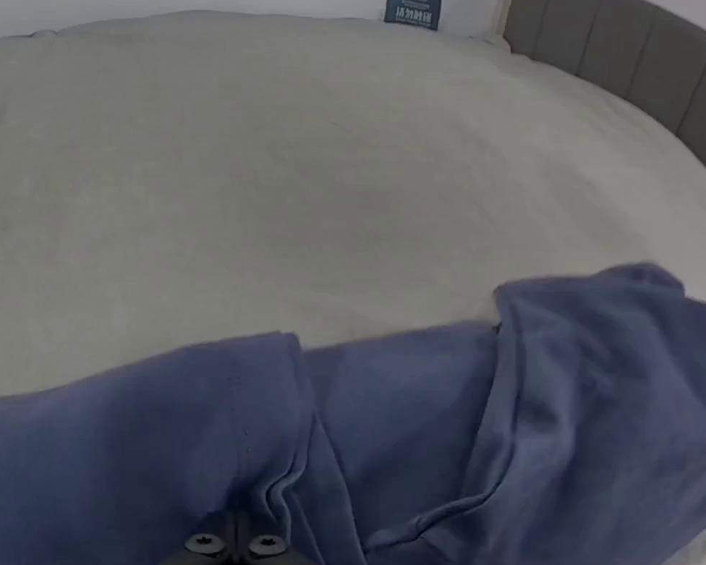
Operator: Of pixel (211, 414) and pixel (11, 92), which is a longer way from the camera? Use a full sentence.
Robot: Given pixel (211, 414) and pixel (11, 92), the farther one from the lens is pixel (11, 92).
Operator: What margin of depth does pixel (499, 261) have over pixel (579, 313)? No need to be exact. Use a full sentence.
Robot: From the viewpoint, pixel (499, 261) is farther than pixel (579, 313) by approximately 4 centimetres.
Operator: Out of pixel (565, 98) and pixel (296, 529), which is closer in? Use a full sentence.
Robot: Of pixel (565, 98) and pixel (296, 529), the lower depth value goes to pixel (296, 529).
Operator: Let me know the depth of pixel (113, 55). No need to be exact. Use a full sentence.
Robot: From the look of it, pixel (113, 55) is 43 centimetres from the camera.
